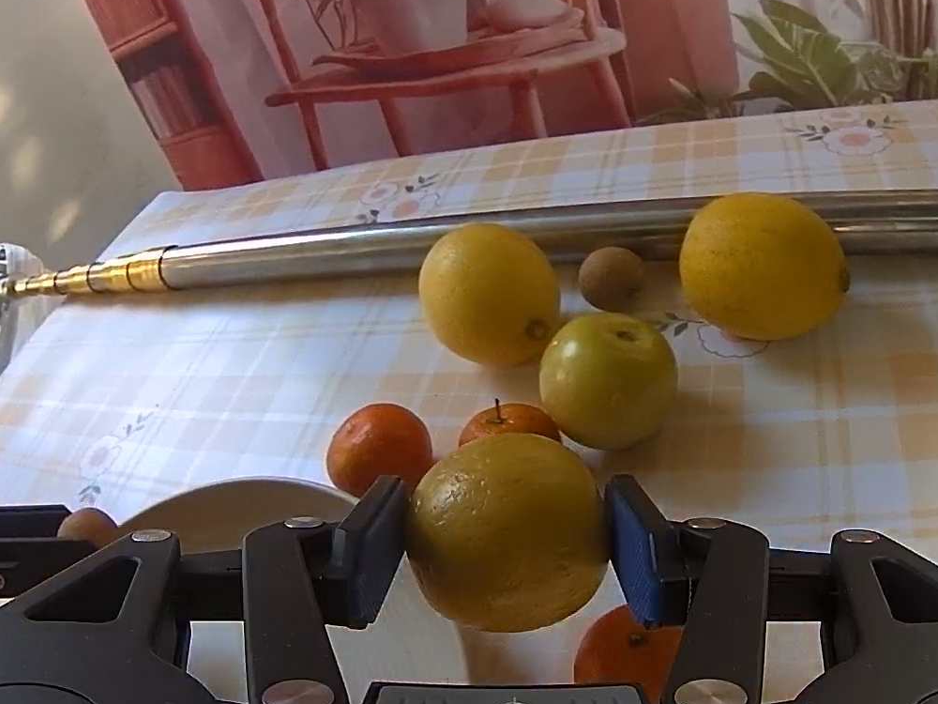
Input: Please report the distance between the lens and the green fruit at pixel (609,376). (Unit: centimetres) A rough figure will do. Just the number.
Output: 23
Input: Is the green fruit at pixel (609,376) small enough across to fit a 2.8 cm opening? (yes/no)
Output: No.
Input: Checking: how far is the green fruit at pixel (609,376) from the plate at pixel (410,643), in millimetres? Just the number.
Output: 105
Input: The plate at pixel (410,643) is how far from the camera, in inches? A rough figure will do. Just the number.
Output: 8
